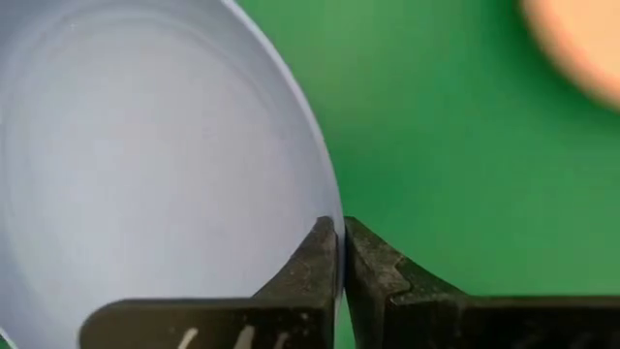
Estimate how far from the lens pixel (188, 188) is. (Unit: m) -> 0.134 m.
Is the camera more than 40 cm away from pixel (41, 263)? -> No.
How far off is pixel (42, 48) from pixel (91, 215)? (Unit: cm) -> 7.4 cm.
